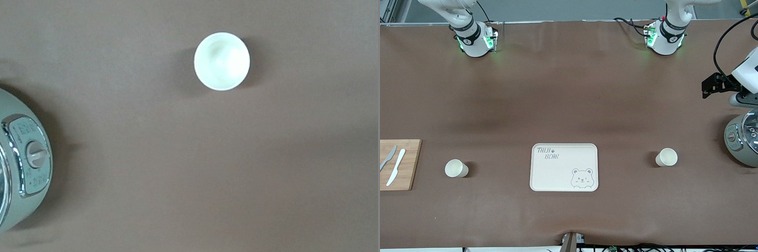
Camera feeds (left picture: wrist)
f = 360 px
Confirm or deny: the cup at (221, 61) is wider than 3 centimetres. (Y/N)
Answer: Y.
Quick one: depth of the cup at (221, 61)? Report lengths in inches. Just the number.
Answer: 20.6
